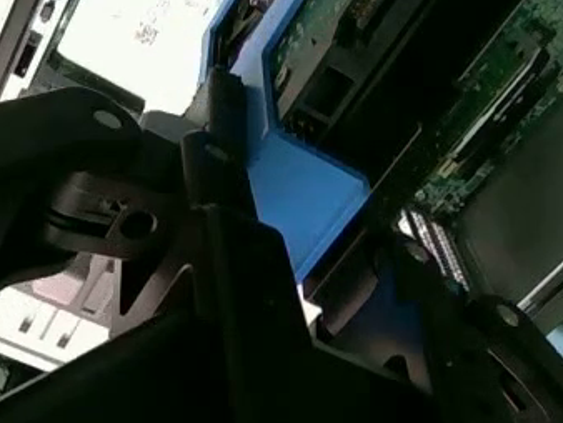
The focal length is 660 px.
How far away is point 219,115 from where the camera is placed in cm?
13.2

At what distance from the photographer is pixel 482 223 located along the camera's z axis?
513 millimetres

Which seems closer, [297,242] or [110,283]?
[297,242]

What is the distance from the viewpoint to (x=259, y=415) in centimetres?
6.9

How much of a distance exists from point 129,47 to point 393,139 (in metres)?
0.226

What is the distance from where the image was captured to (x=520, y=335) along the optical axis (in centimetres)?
11.8

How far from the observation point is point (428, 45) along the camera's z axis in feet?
0.403

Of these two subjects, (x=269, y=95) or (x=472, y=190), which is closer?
(x=269, y=95)

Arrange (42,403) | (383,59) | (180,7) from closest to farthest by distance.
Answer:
(42,403) < (383,59) < (180,7)

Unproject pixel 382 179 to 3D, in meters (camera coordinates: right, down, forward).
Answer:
(0.020, -0.007, 0.133)

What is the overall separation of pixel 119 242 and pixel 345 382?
0.044m

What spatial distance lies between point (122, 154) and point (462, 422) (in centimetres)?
6.2

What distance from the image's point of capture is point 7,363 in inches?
59.74

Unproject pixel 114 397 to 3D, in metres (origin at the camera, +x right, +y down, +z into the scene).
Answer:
(-0.018, 0.020, 0.069)

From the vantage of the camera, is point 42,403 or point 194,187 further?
point 194,187

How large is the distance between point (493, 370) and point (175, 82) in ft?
0.873

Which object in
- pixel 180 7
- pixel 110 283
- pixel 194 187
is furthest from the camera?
pixel 110 283

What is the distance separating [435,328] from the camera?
4.06 inches

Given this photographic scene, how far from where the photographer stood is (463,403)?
8.9 cm

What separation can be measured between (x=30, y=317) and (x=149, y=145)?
0.566 m

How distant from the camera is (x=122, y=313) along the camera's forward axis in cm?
10.6

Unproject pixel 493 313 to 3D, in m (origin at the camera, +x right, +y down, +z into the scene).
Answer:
(0.038, 0.018, 0.122)

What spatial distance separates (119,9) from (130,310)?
24.2cm
